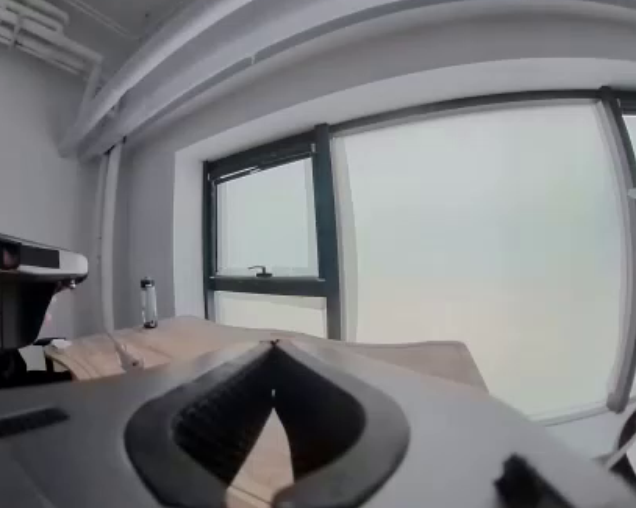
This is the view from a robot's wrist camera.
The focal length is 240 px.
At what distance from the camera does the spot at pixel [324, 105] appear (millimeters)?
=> The depth is 1041 millimeters.
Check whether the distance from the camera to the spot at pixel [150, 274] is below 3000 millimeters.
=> yes
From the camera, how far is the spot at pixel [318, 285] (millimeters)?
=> The camera is 1289 millimeters from the spot at pixel [318, 285].
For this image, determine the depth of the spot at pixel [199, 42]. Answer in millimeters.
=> It's roughly 787 millimeters from the lens.
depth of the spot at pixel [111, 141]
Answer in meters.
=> 1.255 meters from the camera.
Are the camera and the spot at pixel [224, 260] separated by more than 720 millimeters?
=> yes
